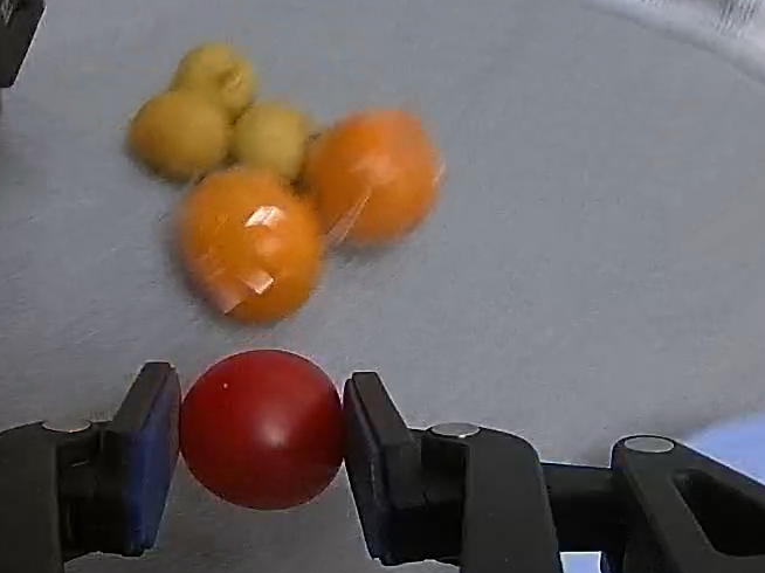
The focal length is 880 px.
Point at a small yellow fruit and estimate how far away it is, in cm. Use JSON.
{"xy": [177, 136], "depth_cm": 26.0}
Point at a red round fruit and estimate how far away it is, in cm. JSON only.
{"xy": [261, 421], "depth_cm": 12.7}
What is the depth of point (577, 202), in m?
0.286
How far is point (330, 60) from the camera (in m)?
0.322
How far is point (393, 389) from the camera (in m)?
0.226
